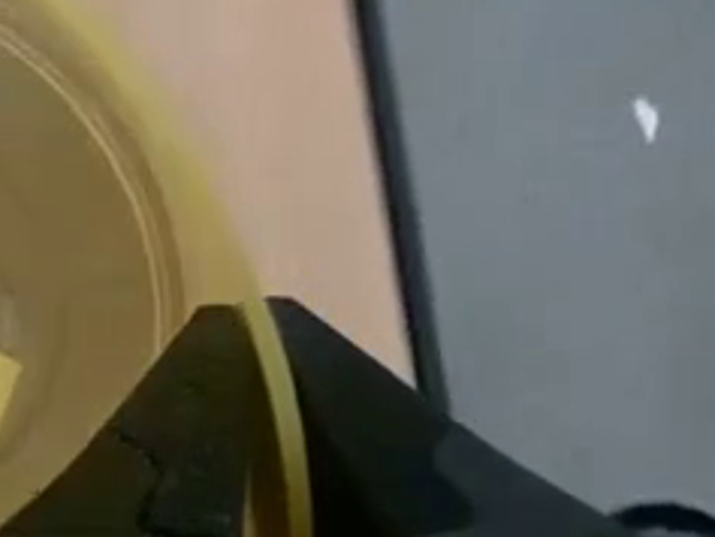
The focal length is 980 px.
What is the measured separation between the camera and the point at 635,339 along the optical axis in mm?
1415

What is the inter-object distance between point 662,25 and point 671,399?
0.53 meters

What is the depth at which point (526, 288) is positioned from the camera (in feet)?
4.43

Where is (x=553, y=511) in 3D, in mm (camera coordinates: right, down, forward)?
(12, 15, 67)

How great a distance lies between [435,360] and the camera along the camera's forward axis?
127.7cm

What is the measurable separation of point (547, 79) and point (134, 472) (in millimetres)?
1386

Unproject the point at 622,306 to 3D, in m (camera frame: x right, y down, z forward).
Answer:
(0.340, 0.045, 1.414)

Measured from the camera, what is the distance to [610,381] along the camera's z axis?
139.0cm

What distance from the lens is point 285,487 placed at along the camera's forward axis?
0.09 m

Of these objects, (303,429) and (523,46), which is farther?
(523,46)

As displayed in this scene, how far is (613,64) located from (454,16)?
0.25m

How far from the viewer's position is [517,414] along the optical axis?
1.32 meters

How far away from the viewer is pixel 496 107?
53.48 inches

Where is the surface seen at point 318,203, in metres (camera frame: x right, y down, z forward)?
(-0.009, -0.014, 0.214)

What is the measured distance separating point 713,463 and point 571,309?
284 millimetres

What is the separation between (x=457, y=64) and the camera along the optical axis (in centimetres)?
133.7

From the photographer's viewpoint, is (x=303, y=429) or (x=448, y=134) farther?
(x=448, y=134)

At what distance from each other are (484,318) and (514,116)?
27.7cm

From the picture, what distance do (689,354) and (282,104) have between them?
1327 mm

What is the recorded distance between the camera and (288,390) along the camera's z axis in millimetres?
86
